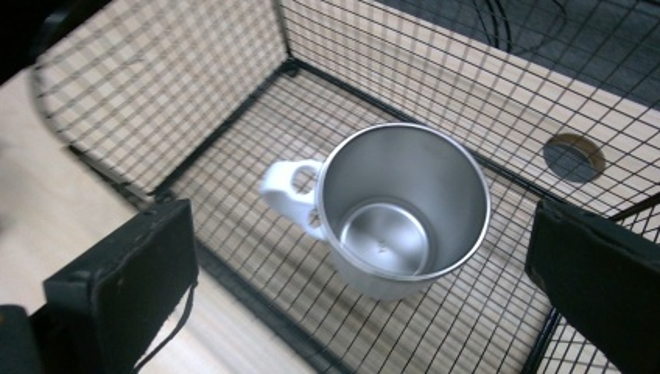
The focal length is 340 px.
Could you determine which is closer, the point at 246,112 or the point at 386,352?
the point at 386,352

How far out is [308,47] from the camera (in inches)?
14.47

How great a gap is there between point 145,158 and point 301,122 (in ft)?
0.506

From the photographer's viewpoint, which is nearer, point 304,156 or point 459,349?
point 459,349

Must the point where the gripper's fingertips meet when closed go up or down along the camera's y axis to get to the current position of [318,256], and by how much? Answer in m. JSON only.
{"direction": "down", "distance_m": 0.049}

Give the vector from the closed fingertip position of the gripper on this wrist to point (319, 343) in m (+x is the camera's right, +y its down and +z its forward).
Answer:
(-0.016, 0.105, 0.128)

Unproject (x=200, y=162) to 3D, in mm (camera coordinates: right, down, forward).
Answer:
(-120, -22, 315)

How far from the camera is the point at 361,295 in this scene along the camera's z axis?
25.2 centimetres

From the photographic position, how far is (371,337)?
0.240 m

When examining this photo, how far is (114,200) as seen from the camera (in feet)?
1.022

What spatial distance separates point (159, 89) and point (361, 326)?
315mm

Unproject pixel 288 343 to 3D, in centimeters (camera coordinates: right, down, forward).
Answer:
(-2.9, 11.2, 24.0)

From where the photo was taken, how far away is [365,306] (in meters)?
0.249

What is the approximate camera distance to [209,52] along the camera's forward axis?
37.9cm

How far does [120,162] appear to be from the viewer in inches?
12.84

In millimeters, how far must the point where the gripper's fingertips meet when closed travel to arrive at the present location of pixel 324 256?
164

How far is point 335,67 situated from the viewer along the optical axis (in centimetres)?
35.2

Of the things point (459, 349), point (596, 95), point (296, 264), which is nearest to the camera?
point (459, 349)

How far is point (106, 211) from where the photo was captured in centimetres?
30.8

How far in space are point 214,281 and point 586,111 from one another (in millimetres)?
355

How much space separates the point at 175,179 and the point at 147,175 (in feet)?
0.104

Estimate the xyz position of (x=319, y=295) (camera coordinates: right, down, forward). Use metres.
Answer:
(-0.007, 0.082, 0.256)

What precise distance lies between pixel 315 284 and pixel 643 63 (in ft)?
4.254

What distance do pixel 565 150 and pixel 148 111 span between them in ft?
1.315

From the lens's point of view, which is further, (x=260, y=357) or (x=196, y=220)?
(x=196, y=220)

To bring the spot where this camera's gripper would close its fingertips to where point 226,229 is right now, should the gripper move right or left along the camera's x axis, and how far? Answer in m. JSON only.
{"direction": "left", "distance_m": 0.096}

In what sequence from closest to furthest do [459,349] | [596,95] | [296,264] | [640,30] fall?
[459,349], [296,264], [596,95], [640,30]
